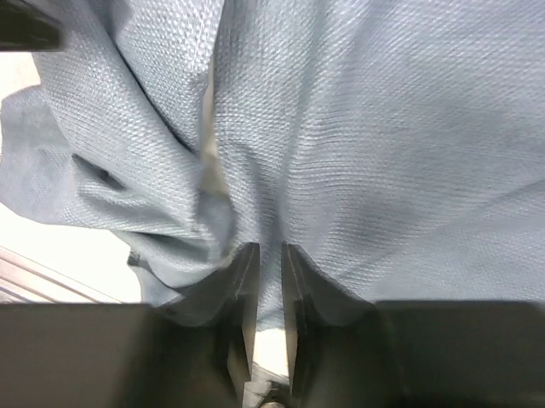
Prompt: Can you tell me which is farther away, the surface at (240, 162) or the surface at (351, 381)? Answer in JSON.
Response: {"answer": "surface at (240, 162)"}

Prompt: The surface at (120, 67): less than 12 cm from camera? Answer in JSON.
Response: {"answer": false}

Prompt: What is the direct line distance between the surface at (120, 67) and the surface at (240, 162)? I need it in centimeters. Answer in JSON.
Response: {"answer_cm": 7.3}

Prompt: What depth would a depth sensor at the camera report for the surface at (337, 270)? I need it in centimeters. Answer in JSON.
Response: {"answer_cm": 21.8}

